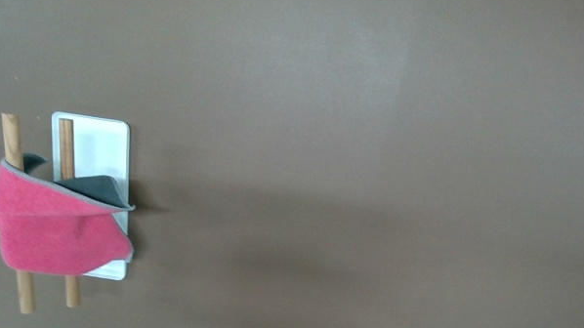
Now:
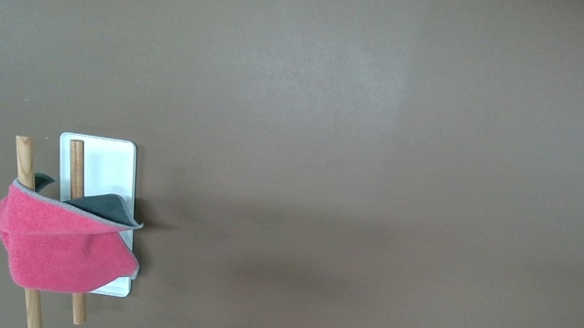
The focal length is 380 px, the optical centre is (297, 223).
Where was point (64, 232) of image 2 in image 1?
[54, 213]
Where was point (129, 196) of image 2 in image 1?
[123, 178]
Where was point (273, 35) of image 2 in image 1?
[270, 10]
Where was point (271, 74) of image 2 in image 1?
[267, 51]
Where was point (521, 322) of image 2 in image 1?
[524, 310]
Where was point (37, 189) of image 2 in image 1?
[27, 170]
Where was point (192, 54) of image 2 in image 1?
[186, 30]
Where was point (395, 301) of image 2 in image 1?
[394, 287]
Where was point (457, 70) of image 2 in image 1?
[462, 47]
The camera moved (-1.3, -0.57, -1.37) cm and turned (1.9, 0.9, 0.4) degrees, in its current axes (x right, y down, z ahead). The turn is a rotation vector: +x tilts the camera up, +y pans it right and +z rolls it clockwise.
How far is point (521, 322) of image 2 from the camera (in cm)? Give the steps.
In image 1: (524, 310)
Lens distortion: small
With the camera's turn undone = (524, 310) rotated by (-1.9, -0.9, -0.4) degrees = (518, 321)
Parallax in x = 518 - 521 = -3 px, too small to triangulate
Depth by eye ~ 59.3 cm
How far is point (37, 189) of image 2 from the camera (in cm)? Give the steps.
In image 1: (27, 170)
Lens distortion: small
With the camera's turn undone = (27, 170) rotated by (-1.9, -0.9, -0.4) degrees = (19, 184)
Parallax in x = 19 - 37 = -18 px
Pixels from centre = 19 - 297 = -278 px
Depth = (focal length * move right - pixels from centre * move ahead) / parallax = (380 * (-1.3) - (-278) * (-1.37)) / (-18) = (-494 - 380.86) / (-18) = -874.86 / (-18) = 48.6 cm
